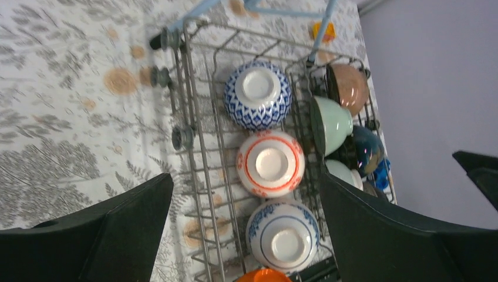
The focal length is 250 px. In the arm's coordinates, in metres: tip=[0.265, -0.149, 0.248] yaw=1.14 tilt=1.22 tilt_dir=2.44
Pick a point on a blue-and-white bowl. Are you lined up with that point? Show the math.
Blue-and-white bowl: pixel (258, 98)
Where the gripper would land if lowered vertically: (141, 194)
Gap right in the image ~ 0.130 m
Gap up in the image ~ 0.141 m
Image right, in the arm's axes = (cos(yaw), sin(yaw)) = (cos(1.14), sin(1.14)) = (0.418, 0.909)
Image up, in the arm's axes = (-sin(yaw), cos(yaw)) = (-0.909, 0.418)
Move = gap right * image right + gap up * image up = 0.130 * (0.418, 0.909) + 0.141 * (-0.909, 0.418) = (-0.074, 0.177) m
Target = tip + move = (0.265, -0.149) + (-0.074, 0.177) = (0.191, 0.028) m
Length of the move = sqrt((-0.074)**2 + 0.177**2) = 0.192 m
Lined up (within 0.02 m)? 0.192 >= 0.02, so no
